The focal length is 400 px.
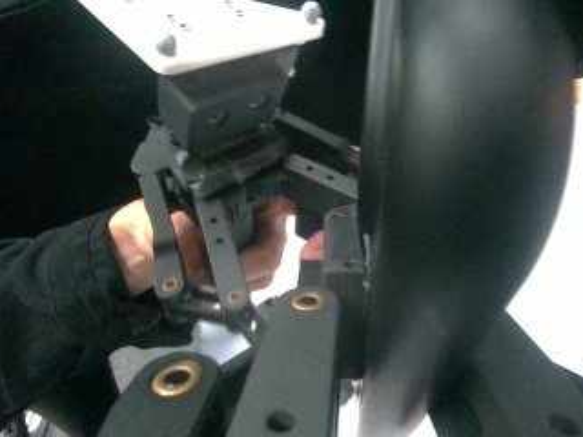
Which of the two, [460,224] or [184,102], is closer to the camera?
[460,224]

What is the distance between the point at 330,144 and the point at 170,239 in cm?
8.4

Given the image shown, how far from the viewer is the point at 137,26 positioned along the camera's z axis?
0.141m

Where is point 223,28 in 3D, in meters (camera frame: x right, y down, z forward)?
(-0.025, -0.070, 0.147)

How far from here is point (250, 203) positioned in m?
0.191

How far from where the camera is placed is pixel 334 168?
0.193 meters

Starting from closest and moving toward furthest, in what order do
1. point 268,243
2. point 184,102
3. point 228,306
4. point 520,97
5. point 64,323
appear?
1. point 520,97
2. point 228,306
3. point 184,102
4. point 268,243
5. point 64,323

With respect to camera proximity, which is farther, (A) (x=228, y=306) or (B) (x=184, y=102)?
(B) (x=184, y=102)

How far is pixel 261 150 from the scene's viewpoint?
18.3cm

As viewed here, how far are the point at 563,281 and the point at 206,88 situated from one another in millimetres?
287

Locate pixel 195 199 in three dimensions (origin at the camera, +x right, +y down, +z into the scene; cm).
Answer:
(-4.0, -0.8, 17.2)

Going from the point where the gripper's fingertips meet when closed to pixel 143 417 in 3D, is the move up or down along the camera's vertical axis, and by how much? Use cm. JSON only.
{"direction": "down", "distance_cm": 1.8}

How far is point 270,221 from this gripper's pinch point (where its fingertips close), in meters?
0.122

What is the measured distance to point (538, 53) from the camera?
3.2 centimetres

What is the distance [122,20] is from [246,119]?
61 millimetres

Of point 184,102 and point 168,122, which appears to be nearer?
point 184,102

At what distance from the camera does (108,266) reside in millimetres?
254

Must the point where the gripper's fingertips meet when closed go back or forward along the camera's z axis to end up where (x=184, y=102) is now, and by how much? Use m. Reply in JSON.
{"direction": "forward", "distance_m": 0.047}

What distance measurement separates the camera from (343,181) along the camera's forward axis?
0.577 feet

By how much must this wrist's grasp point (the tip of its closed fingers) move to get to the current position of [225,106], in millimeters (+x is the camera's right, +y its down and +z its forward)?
(-46, -53, 56)

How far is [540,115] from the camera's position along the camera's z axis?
3.3cm

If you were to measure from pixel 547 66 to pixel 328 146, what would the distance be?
6.25 inches

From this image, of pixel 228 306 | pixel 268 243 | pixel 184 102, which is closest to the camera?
pixel 228 306

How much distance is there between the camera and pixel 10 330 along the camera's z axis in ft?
0.894

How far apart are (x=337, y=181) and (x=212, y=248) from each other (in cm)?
6.2

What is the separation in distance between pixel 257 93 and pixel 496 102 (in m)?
0.152

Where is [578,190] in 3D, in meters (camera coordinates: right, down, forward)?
(0.270, -0.027, 0.349)
